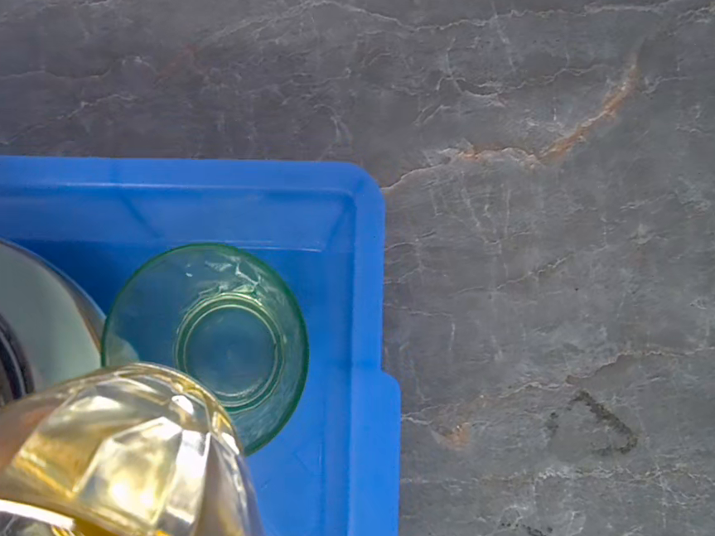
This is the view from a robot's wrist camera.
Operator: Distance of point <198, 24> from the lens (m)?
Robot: 0.332
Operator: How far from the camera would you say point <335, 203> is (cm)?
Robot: 23.8
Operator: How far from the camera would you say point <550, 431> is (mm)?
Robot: 324
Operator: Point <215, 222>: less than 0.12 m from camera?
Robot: no
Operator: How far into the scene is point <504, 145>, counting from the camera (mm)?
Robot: 345
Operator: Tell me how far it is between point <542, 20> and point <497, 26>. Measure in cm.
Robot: 2.5
